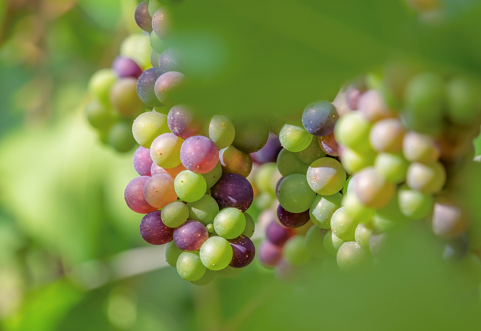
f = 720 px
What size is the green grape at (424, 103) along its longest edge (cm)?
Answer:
Approx. 1.5 cm
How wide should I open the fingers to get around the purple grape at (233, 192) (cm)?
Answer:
Approx. 1.5 cm
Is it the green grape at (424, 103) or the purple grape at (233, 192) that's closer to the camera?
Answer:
The green grape
